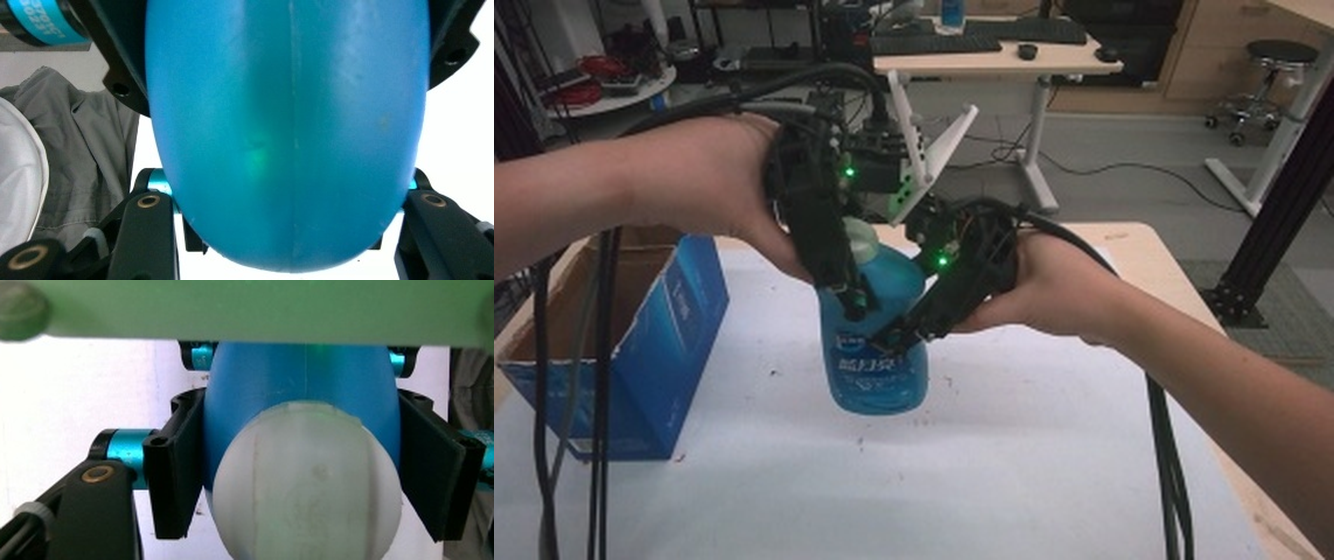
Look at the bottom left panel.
### Point (101,424) and the white cap @ (308,494): which is further from the camera?
point (101,424)

### What's the depth to point (29,431), in mm? Digits only.
372

### At what distance from the camera does point (439,521) appear, in mm? Digits only.
76

### Compute the depth of point (49,449) in camera coordinates. Use mm. Digits only.
372

